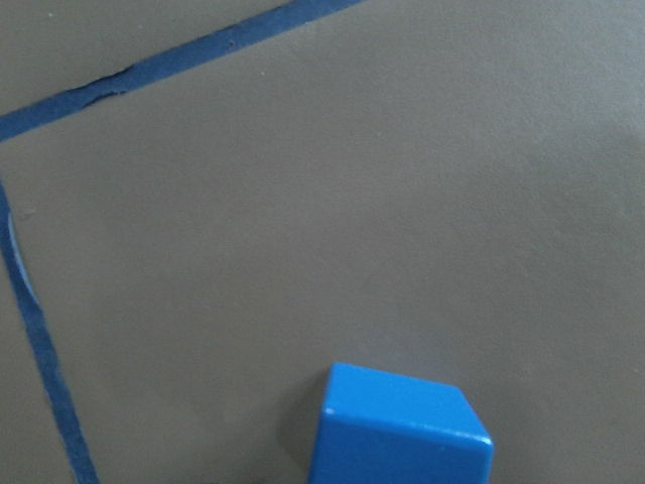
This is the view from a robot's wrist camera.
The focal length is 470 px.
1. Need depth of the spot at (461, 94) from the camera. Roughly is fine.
18 cm
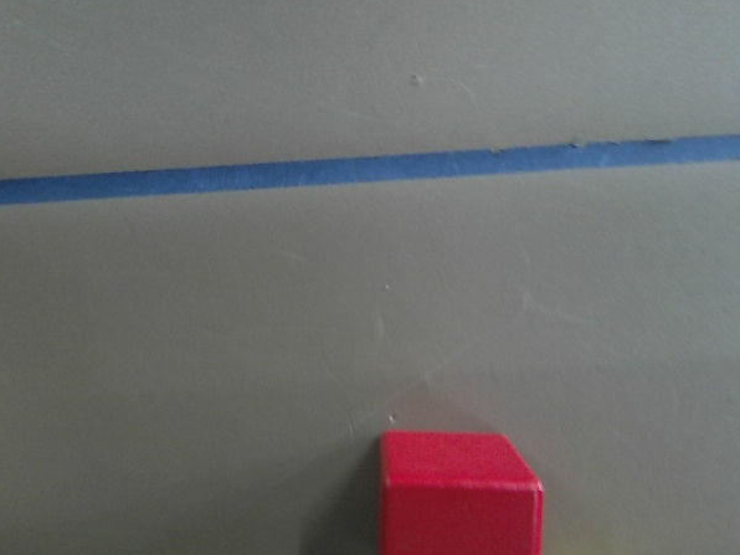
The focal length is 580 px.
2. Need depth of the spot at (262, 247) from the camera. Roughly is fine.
22 cm
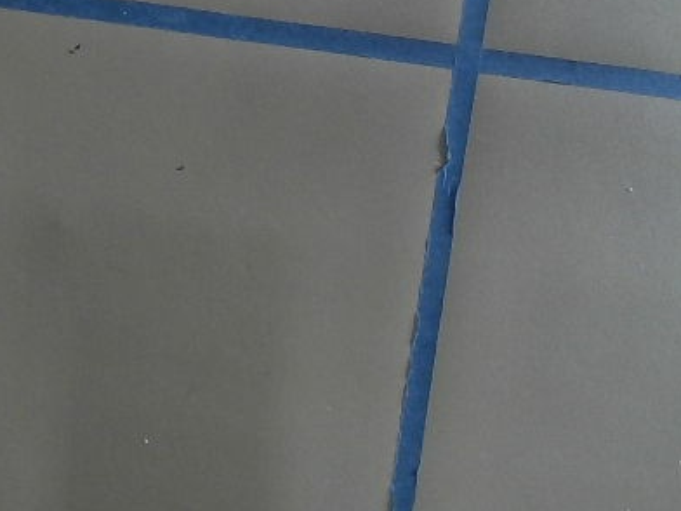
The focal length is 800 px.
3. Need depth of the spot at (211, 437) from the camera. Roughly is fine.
34 cm
